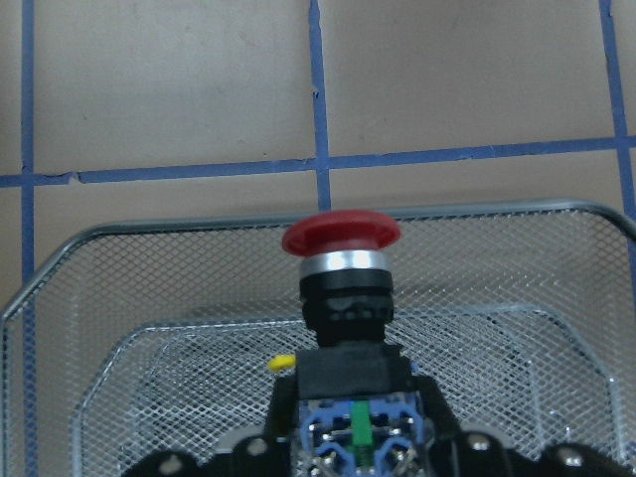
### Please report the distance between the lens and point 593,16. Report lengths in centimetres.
About 37.5 cm.

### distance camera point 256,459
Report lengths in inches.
About 4.2 in from the camera.

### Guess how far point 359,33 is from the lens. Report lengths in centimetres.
Somewhere near 37.7 cm.

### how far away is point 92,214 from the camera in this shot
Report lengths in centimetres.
It's roughly 36.9 cm from the lens.

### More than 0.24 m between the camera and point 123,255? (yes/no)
yes

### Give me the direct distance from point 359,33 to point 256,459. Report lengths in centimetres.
About 35.1 cm, straight-line.

